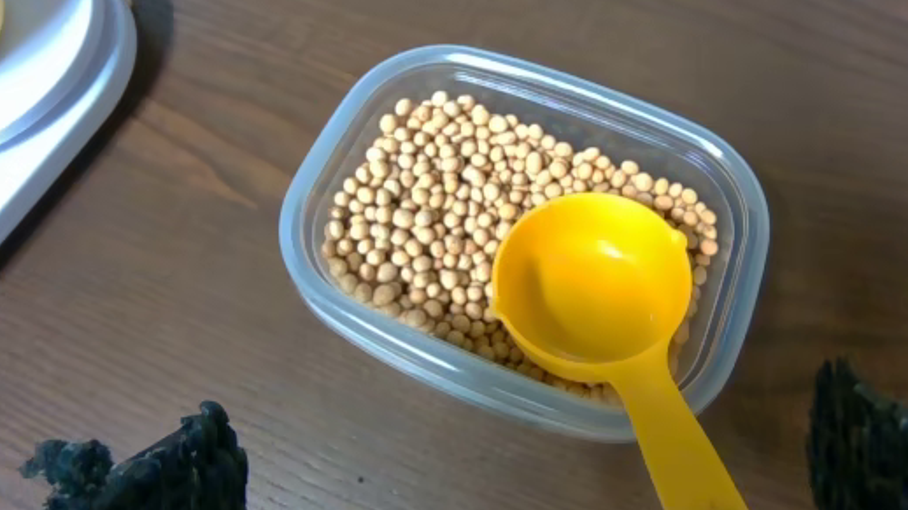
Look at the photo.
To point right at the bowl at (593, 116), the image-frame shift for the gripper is up.
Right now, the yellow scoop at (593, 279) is 12.6 centimetres from the gripper tips.
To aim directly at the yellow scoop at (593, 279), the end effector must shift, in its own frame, down.
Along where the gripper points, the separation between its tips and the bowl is 14.8 centimetres.
